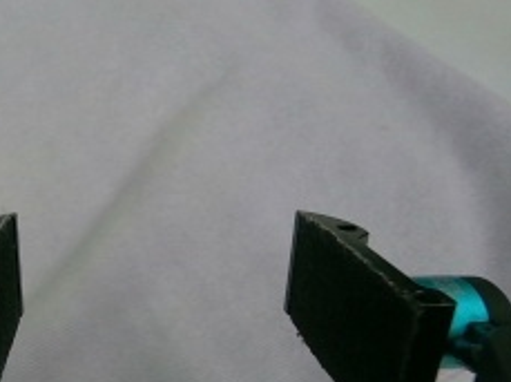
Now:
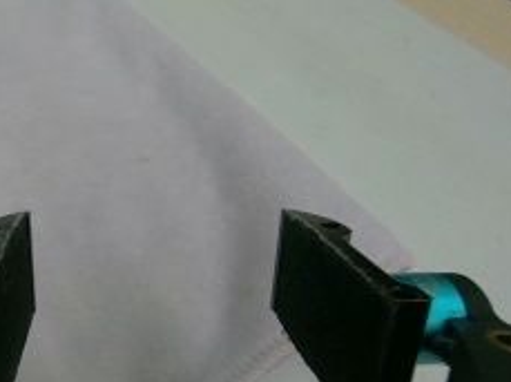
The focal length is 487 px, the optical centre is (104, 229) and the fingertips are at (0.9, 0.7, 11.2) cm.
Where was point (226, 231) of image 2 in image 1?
[477, 195]
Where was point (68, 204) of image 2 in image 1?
[323, 158]
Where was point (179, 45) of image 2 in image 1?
[402, 35]
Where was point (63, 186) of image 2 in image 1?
[317, 142]
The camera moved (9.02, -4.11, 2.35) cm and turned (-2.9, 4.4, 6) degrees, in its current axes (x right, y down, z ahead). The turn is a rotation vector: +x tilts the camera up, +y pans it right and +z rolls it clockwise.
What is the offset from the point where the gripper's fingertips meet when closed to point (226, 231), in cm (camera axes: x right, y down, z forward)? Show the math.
In image 1: (477, 195)
Lens distortion: small
With the camera's turn undone = (477, 195) rotated by (2.9, -4.4, -6) degrees = (417, 137)
Shift in x = 417 - 226 = 191 px
Pixels from centre = 417 - 104 = 313 px
Depth = (focal length * move right - pixels from centre * move ahead) / shift = (487 * 9.02 - 313 * 2.35) / 191 = (4392.74 - 735.55) / 191 = 3657.19 / 191 = 19.1 cm
Right of the camera = (x - centre x) * depth / focal length = (226 - 104) * 19.1 / 487 = 4.8 cm
Down from the camera = (y - centre y) * depth / focal length = (231 - 229) * 19.1 / 487 = 0.1 cm
Offset = (right, down, depth) - fingertips = (4.8, 0.1, 19.1) - (0.9, 0.7, 11.2) = (3.9, -0.6, 7.9) cm
Between the fingers? no
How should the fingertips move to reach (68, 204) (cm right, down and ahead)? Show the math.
In image 1: (323, 158)
Lens distortion: small
With the camera's turn undone = (323, 158) rotated by (2.9, -4.4, -6) degrees = (272, 115)
Shift in x = 272 - 68 = 204 px
Pixels from centre = 272 - 104 = 168 px
Depth = (focal length * move right - pixels from centre * move ahead) / shift = (487 * 9.02 - 168 * 2.35) / 204 = (4392.74 - 394.8) / 204 = 3997.94 / 204 = 19.6 cm
Right of the camera = (x - centre x) * depth / focal length = (68 - 104) * 19.6 / 487 = -1.4 cm
Down from the camera = (y - centre y) * depth / focal length = (204 - 229) * 19.6 / 487 = -1.0 cm
Offset = (right, down, depth) - fingertips = (-1.4, -1.0, 19.6) - (0.9, 0.7, 11.2) = (-2.3, -1.7, 8.4) cm
Between the fingers? no
